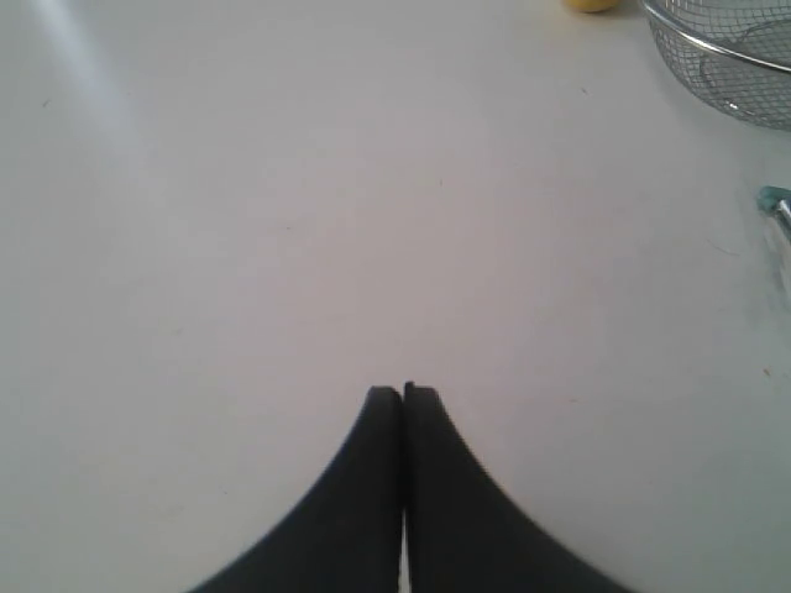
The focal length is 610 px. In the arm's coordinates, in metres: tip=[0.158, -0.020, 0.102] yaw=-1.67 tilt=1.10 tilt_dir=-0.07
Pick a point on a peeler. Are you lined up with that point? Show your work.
Peeler: at (779, 204)
Where the gripper would land if lowered straight down: (413, 587)
Offset right in the image ≈ 0.180 m
Offset up in the image ≈ 0.166 m
Image right, in the arm's axes = (cos(yaw), sin(yaw)) = (cos(-1.67), sin(-1.67)) = (-0.099, -0.995)
Image up, in the arm's axes = (-sin(yaw), cos(yaw)) = (0.995, -0.099)
Move = offset right × image right + offset up × image up = 0.180 × (-0.099, -0.995) + 0.166 × (0.995, -0.099) = (0.147, -0.196) m
New position = tip + move = (0.158, -0.020) + (0.147, -0.196) = (0.305, -0.216) m
Length of the move = √(0.147² + (-0.196)²) = 0.245 m
Lined up (within 0.02 m)? 0.245 ≥ 0.02, so no
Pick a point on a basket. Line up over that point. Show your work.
Basket: at (722, 54)
Where the gripper would land if lowered straight down: (413, 587)
Offset right in the image ≈ 0.151 m
Offset up in the image ≈ 0.212 m
Image right, in the arm's axes = (cos(yaw), sin(yaw)) = (cos(-1.67), sin(-1.67)) = (-0.099, -0.995)
Image up, in the arm's axes = (-sin(yaw), cos(yaw)) = (0.995, -0.099)
Move = offset right × image right + offset up × image up = 0.151 × (-0.099, -0.995) + 0.212 × (0.995, -0.099) = (0.196, -0.171) m
New position = tip + move = (0.158, -0.020) + (0.196, -0.171) = (0.354, -0.191) m
Length of the move = √(0.196² + (-0.171)²) = 0.260 m
Lined up already (within 0.02 m)? 0.260 ≥ 0.02, so no
